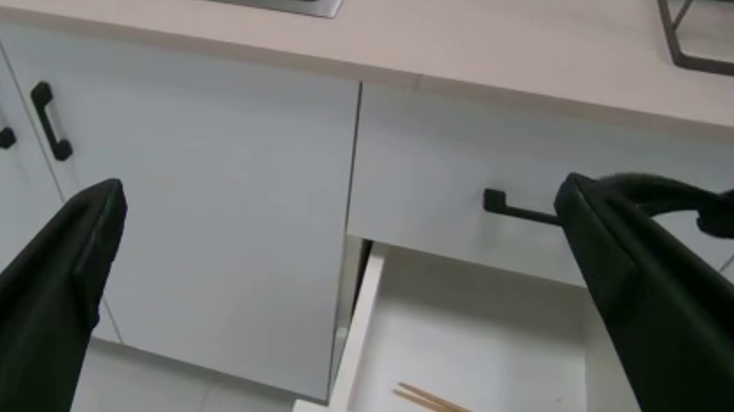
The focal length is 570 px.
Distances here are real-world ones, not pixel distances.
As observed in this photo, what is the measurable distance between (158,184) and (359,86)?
0.288m

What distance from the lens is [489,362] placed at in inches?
30.24

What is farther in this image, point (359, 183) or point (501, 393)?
point (501, 393)

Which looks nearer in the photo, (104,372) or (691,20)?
(691,20)

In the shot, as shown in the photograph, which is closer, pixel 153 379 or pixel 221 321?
pixel 221 321

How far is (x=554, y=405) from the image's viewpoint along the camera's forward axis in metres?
0.736

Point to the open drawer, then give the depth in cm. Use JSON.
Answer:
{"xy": [482, 339], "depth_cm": 79.1}

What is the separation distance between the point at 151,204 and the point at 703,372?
0.680 m

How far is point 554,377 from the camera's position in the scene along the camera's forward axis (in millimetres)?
763

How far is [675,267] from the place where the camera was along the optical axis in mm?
105

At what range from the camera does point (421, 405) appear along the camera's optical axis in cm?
71.6

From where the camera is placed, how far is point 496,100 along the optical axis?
498 millimetres

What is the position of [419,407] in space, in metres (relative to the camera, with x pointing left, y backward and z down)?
(-0.064, -0.715, 0.252)

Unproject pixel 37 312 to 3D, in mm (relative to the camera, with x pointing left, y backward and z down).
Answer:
(51, -83, 17)

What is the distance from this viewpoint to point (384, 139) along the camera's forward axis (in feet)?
1.856

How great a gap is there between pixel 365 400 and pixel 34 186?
0.511 m

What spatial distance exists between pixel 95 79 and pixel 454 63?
0.363 metres

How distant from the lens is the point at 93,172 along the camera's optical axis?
0.670m
